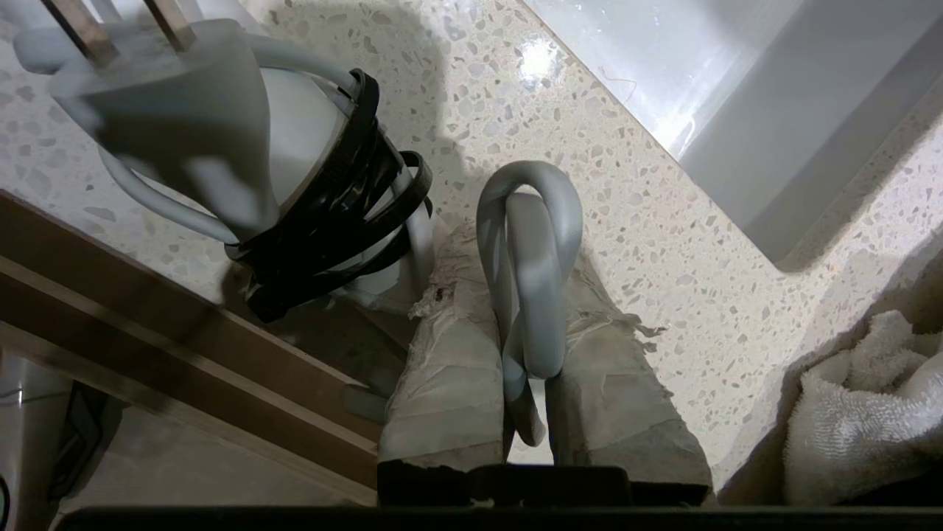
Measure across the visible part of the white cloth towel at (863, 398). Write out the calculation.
Physical size ≈ 6.6 cm
Edge pixels: (863, 338), (863, 493)
Size in pixels = 493 - 338 = 155 px
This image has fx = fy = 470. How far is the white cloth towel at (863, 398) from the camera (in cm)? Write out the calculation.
Depth = focal length · physical size / size in pixels = 470 · 6.6 / 155 = 20.0 cm
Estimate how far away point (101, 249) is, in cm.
13.6
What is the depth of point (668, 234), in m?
0.180
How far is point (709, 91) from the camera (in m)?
0.314
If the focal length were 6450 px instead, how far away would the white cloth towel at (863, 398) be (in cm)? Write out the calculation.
Depth = focal length · physical size / size in pixels = 6450 · 6.6 / 155 = 274.6 cm
